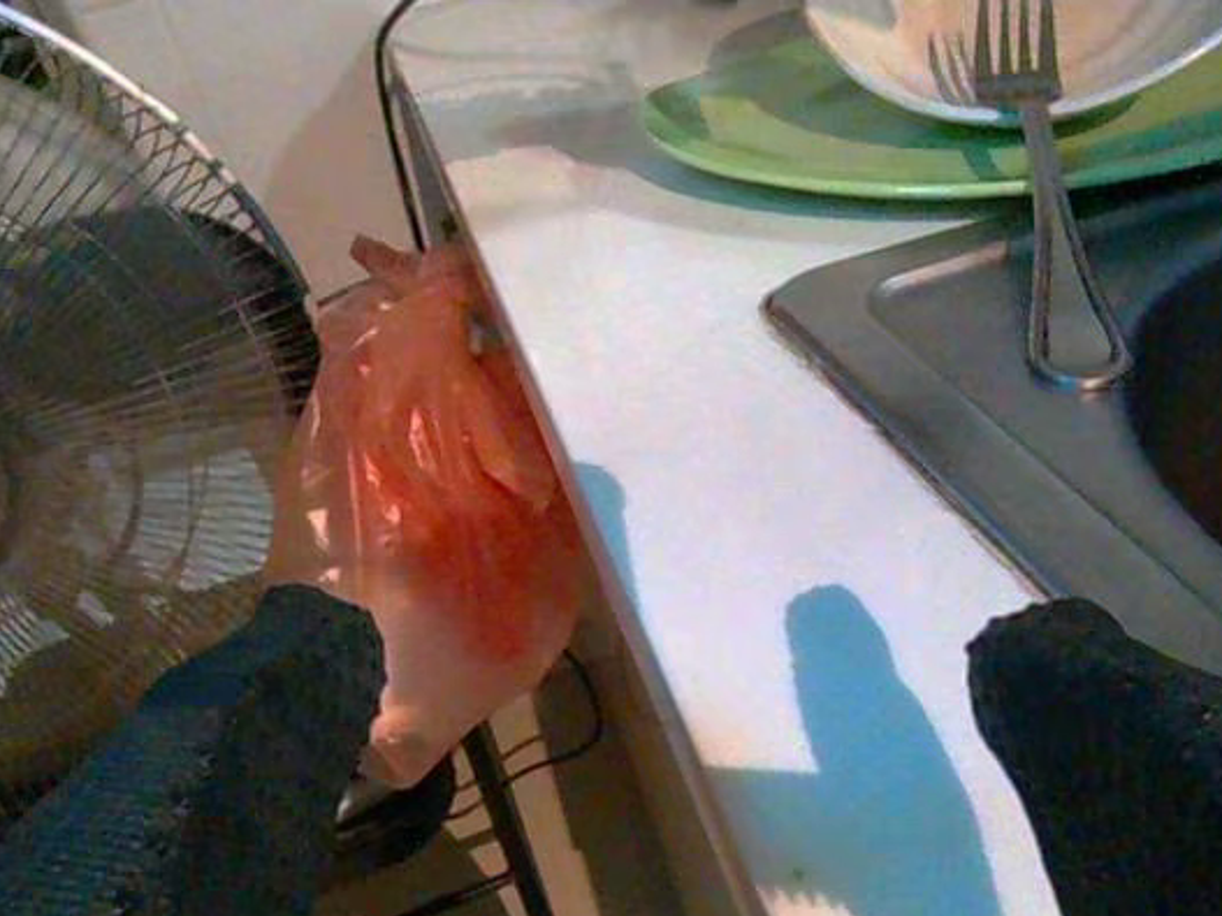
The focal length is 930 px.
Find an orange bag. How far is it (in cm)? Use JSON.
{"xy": [441, 485], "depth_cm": 48.7}
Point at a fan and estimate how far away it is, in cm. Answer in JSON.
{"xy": [45, 444], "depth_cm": 50.7}
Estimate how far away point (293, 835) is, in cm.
8.0
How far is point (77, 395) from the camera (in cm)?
50.4
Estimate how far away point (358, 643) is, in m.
0.098
